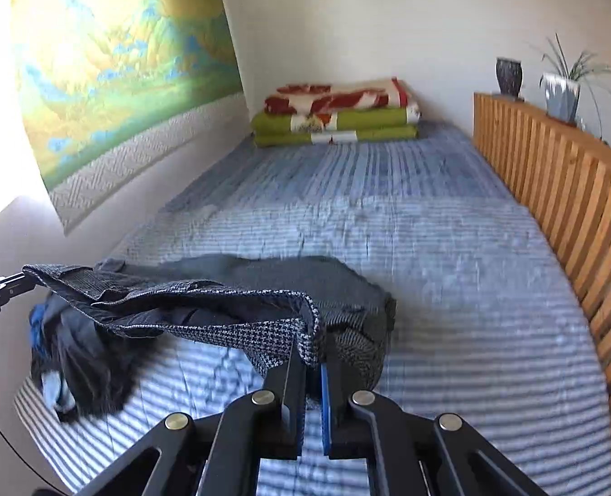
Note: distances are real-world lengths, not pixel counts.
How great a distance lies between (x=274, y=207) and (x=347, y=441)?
2.862 feet

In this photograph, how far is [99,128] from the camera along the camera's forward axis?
2.585 ft

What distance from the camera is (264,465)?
29.8cm

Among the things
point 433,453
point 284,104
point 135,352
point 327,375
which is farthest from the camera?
point 284,104

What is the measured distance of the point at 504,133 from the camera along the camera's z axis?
0.790 m

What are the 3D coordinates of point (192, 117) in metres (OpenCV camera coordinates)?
(-0.625, -0.733, 1.356)

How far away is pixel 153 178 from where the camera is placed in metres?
1.127

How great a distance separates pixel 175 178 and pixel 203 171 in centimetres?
26.0

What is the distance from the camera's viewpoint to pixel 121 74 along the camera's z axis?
0.822m

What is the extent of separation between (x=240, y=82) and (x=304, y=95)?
65.8cm

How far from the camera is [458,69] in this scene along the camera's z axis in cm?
136.9

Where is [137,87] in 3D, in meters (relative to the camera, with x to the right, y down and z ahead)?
(-0.741, -0.730, 0.934)

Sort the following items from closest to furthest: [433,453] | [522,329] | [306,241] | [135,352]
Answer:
[433,453], [522,329], [135,352], [306,241]

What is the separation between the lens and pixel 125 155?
0.939 meters

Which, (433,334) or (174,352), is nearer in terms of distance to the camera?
(433,334)

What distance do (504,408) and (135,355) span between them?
0.657 m

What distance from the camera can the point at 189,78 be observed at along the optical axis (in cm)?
127.7

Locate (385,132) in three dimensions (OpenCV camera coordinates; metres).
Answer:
(0.414, -0.614, 1.354)

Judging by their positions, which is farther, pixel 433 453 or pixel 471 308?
pixel 471 308

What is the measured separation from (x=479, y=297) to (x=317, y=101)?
4.350 ft

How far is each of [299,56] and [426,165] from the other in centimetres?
122.0

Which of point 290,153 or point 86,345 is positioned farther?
point 290,153

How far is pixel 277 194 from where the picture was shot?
0.996m
